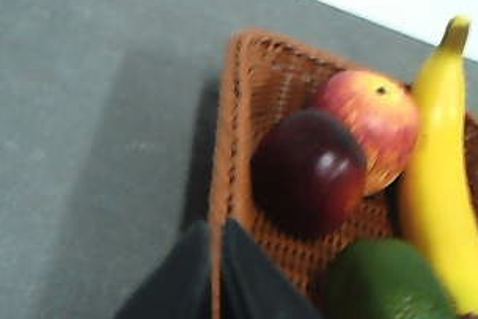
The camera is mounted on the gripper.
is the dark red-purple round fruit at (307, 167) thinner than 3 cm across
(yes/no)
No

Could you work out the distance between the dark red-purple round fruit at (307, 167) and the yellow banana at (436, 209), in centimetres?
Close to 9.2 cm.

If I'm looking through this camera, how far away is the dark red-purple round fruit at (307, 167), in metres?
Close to 0.377 m.

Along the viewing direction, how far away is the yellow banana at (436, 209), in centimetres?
Roughly 41.4 cm.

